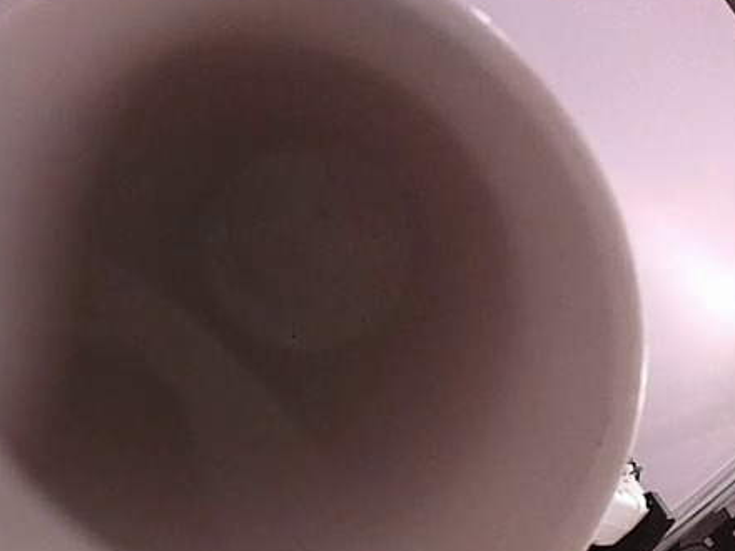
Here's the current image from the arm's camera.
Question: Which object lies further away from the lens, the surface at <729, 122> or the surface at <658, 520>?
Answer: the surface at <729, 122>

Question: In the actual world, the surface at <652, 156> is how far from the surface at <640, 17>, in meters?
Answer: roughly 0.160 m

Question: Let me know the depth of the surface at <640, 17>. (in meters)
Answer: roughly 0.582 m

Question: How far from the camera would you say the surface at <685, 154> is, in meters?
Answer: roughly 0.622 m

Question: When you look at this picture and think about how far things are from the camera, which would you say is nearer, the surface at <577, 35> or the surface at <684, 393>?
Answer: the surface at <577, 35>

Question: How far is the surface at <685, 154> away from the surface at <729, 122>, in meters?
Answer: roughly 0.077 m

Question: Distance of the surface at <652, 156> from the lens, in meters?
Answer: roughly 0.623 m

